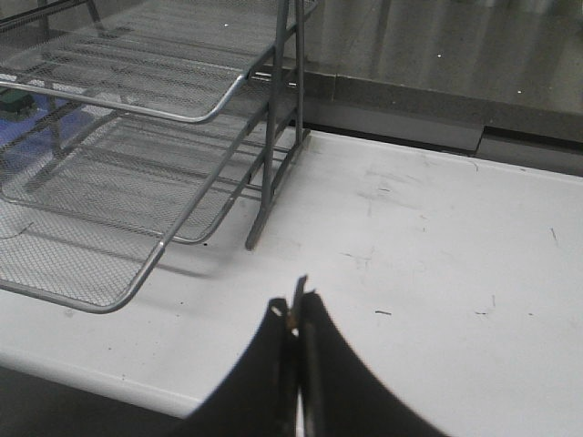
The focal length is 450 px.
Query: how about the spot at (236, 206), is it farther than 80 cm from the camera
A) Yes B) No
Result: B
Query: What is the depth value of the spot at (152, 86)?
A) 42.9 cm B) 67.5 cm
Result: A
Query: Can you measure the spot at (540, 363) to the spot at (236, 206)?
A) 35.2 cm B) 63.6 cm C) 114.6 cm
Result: A
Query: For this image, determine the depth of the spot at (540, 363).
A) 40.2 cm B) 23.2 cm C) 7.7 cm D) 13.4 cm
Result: A
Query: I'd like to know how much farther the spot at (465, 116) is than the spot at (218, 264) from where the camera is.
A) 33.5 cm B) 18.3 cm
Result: B
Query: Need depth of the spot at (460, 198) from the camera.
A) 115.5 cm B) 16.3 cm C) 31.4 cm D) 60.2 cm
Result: D
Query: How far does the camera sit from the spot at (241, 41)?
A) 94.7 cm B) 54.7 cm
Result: B
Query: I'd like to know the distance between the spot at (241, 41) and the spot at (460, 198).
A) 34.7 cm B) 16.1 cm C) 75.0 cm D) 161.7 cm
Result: A
